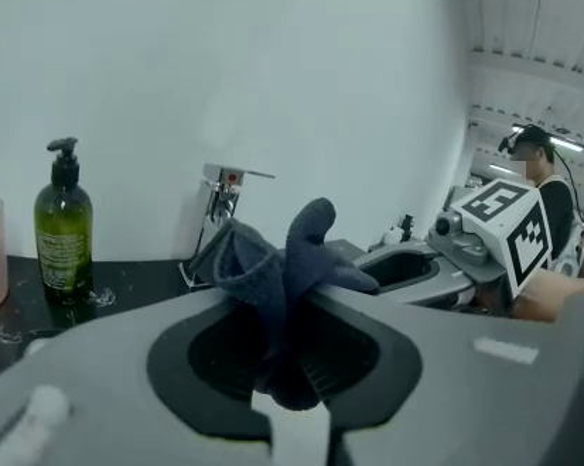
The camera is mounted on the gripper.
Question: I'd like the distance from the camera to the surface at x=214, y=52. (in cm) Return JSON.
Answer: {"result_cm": 21.1}

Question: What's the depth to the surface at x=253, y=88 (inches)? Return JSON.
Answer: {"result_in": 11.0}

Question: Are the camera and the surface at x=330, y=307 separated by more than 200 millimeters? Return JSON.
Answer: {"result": false}

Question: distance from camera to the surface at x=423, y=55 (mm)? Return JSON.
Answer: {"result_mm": 664}

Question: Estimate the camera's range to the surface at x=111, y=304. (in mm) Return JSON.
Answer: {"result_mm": 201}

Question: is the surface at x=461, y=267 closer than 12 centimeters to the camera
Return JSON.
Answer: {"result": false}

